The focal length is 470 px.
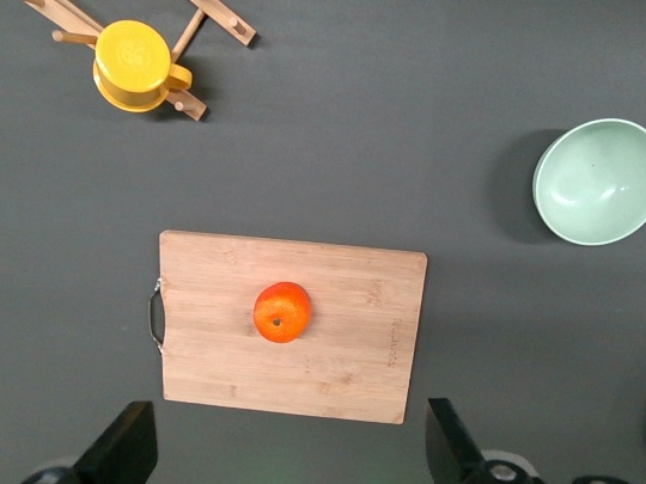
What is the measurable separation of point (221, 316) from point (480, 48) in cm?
44.0

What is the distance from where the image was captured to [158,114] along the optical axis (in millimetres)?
551

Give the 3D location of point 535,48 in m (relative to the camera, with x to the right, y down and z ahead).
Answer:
(0.233, -0.213, 0.512)

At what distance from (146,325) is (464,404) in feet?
1.45

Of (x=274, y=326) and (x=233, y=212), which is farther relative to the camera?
(x=233, y=212)

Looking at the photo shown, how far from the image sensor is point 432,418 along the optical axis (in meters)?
0.14

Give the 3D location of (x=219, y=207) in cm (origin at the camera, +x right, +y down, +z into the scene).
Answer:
(-12.8, -4.2, 57.3)

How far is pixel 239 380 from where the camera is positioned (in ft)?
2.01

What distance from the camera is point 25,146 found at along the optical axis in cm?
56.8

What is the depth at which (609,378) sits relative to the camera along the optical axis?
1.960 ft

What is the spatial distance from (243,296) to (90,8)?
0.38 m

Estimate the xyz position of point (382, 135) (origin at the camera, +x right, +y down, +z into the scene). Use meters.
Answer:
(0.069, -0.124, 0.543)

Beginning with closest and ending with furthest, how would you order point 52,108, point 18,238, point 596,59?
point 596,59, point 52,108, point 18,238

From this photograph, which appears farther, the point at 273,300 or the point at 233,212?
the point at 233,212

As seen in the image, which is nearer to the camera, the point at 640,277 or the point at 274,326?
the point at 274,326

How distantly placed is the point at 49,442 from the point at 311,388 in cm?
40.6

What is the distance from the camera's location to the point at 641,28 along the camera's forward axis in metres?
0.50

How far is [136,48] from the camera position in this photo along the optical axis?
438mm

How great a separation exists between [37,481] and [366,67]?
0.51 m

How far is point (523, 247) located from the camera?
1.852 feet

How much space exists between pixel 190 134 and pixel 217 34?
11.7 centimetres

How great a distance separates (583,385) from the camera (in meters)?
0.60

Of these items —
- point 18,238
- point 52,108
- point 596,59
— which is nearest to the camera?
point 596,59
